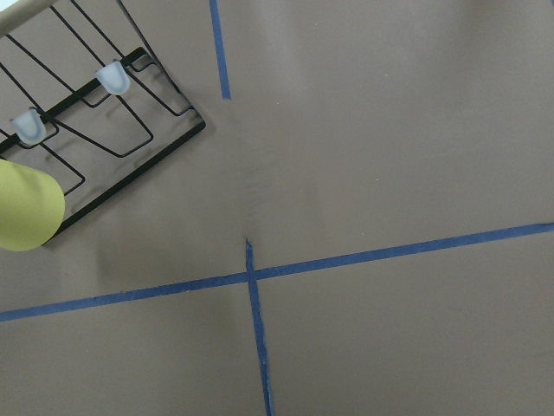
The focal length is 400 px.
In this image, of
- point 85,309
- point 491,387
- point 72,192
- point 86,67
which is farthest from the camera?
point 86,67

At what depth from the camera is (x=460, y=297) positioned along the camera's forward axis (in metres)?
0.387

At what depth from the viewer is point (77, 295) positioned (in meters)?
0.421

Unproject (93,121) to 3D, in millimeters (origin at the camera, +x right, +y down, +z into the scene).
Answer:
(-218, -105, 476)

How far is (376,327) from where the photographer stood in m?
0.386

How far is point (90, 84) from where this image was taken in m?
0.481

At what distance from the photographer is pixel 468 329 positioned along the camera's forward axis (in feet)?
1.240

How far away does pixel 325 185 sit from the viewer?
1.410ft

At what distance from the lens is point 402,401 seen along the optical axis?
367 millimetres

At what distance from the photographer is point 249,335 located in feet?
1.295

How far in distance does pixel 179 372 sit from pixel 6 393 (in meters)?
0.179

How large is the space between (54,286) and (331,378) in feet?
0.988

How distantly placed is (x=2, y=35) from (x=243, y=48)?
255mm

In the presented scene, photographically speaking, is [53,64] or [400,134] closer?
[400,134]

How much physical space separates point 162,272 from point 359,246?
8.10 inches

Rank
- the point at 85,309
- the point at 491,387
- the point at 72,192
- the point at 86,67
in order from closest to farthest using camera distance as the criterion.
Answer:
the point at 491,387, the point at 85,309, the point at 72,192, the point at 86,67

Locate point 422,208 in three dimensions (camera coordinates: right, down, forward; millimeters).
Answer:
(149, -2, 413)

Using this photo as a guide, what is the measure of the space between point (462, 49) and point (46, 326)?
0.545 meters

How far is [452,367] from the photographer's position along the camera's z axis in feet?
1.216

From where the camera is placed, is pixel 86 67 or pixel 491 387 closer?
pixel 491 387

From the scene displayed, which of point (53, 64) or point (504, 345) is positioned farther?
point (53, 64)

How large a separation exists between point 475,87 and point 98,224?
443 millimetres

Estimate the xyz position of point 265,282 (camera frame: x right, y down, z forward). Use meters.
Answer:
(-0.012, 0.073, 0.407)
